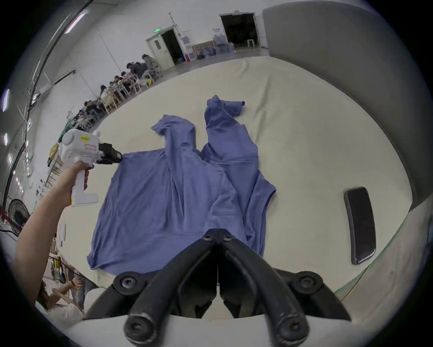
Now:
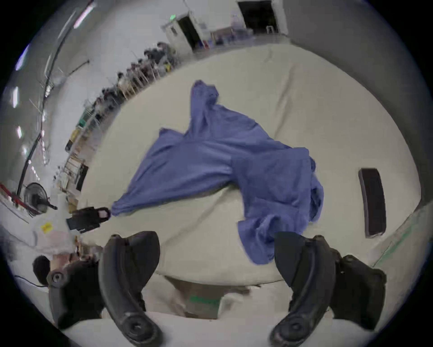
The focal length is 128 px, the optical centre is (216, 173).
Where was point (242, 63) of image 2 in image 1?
[218, 77]
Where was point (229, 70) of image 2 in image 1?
[205, 84]
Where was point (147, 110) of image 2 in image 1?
[122, 127]
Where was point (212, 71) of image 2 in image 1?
[188, 85]
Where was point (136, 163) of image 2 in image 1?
[107, 186]
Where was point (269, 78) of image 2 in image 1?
[245, 92]
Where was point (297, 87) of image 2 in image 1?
[274, 100]
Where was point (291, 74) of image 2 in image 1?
[269, 86]
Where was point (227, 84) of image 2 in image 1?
[201, 99]
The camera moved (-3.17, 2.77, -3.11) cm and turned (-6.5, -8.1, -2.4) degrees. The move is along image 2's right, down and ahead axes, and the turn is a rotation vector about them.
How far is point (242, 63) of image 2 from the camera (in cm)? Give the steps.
Match in image 1: (218, 77)
Lens distortion: too large to triangulate
Depth ≈ 55.3 cm
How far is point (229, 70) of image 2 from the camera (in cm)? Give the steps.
Match in image 1: (205, 84)
Lens distortion: too large to triangulate
Depth ≈ 54.8 cm
